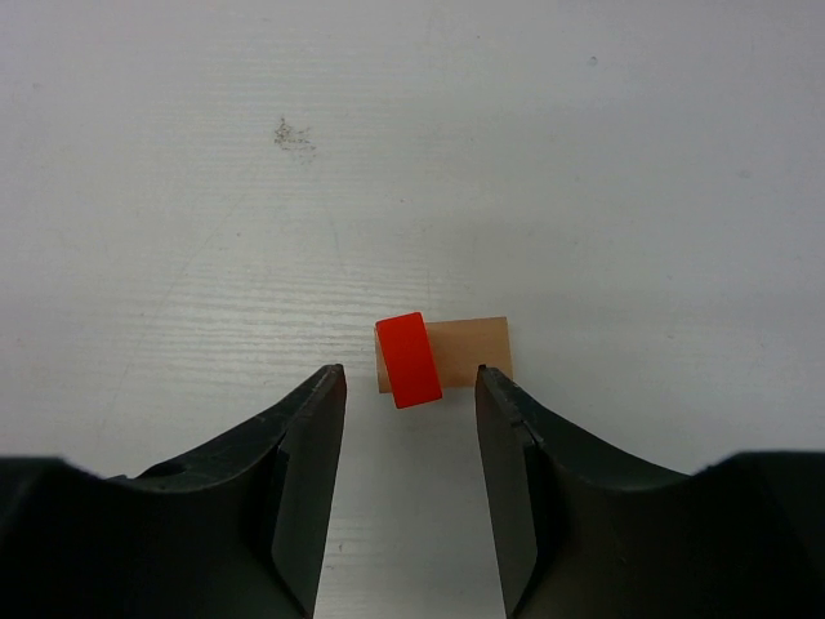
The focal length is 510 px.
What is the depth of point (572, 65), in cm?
22.8
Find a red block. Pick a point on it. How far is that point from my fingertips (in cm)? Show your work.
Where the fingertips would meet: at (408, 378), depth ≈ 14.9 cm
Red block: at (402, 334), depth ≈ 13.9 cm
Forward = object depth − fingertip depth = 13.9 − 14.9 = -1.0 cm
Right of the fingertips ≈ -0.1 cm
Down from the fingertips ≈ -1.3 cm
Straight-line distance = √(forward² + right² + down²) = √((-1.0)² + (-0.1)² + (-1.3)²) = 1.6 cm
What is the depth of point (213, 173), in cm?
21.6
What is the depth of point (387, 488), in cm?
20.3
